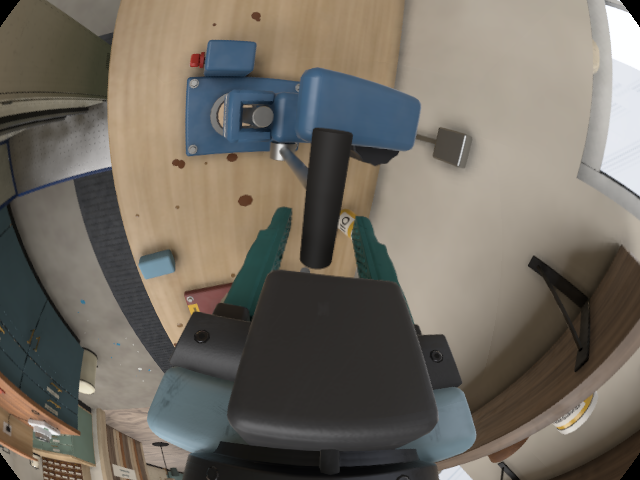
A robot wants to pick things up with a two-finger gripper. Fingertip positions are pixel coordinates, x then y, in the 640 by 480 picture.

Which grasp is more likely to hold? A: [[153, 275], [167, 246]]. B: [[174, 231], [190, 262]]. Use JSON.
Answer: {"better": "A", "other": "misses"}

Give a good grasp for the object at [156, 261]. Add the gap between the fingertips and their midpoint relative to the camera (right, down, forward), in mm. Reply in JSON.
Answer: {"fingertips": [[156, 243], [170, 275]], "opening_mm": 90, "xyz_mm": [-349, 45, 435]}

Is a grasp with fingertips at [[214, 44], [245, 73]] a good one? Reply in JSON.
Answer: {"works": false, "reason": "too_narrow"}

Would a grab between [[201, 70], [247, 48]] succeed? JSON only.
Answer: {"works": false, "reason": "finger_hits_object"}

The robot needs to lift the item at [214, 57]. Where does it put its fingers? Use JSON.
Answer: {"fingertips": [[228, 80], [232, 38]]}

